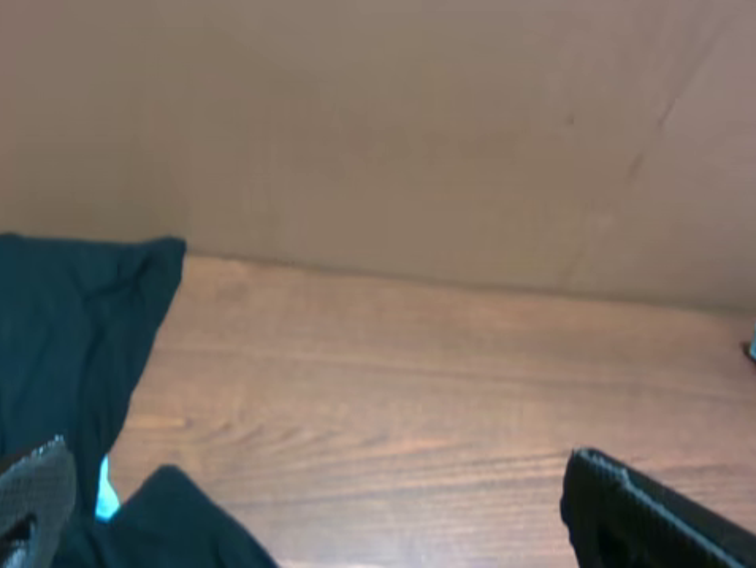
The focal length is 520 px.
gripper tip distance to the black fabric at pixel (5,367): 44 cm
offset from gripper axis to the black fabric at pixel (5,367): left by 27 cm and down by 19 cm
